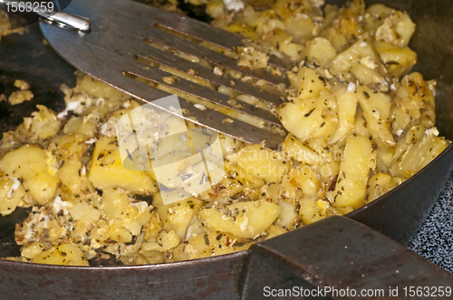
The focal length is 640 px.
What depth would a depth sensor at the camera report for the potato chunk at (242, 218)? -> About 31.6cm.
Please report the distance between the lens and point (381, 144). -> About 34.7cm.
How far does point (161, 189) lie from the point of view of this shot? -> About 34.3cm.
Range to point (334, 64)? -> About 37.4cm.
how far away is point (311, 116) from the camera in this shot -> About 34.3cm.
